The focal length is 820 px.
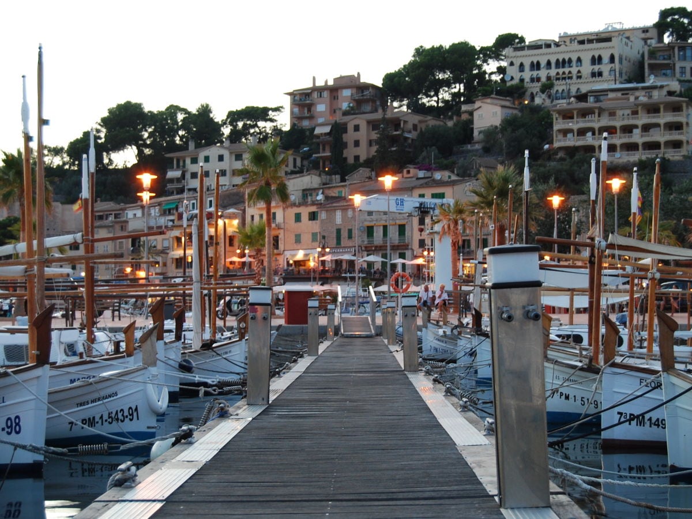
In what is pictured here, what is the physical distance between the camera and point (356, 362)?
70.6 ft

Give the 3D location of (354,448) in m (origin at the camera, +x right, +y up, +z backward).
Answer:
(0.10, -2.19, -9.47)

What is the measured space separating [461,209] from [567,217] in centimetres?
1913

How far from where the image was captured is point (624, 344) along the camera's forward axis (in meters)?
29.5

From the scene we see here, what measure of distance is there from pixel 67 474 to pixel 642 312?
1946 cm

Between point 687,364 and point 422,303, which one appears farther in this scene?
point 422,303

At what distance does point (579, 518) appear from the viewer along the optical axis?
639 cm

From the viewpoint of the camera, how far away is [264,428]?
10945 millimetres

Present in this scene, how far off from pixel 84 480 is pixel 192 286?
10940 mm

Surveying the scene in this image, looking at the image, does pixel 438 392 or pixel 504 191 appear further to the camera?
pixel 504 191

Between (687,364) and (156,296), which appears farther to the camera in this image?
(156,296)

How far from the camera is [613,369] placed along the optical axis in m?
14.8

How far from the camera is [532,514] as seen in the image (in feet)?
21.4

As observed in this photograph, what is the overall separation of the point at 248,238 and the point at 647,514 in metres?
52.6

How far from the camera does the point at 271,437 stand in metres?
10.3

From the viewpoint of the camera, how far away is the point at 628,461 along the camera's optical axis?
14.8 metres

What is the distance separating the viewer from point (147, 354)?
17875mm

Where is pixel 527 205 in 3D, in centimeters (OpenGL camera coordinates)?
(489, 146, -2195)

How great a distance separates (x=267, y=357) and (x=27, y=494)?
4.23m

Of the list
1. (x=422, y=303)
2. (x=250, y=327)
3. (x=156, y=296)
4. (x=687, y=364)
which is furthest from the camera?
(x=422, y=303)

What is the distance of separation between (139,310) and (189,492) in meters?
54.1

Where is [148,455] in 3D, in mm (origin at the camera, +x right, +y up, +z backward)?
(-4090, -4054, -16922)

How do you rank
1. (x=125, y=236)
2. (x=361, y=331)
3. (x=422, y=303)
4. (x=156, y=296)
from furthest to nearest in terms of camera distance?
(x=422, y=303), (x=361, y=331), (x=156, y=296), (x=125, y=236)
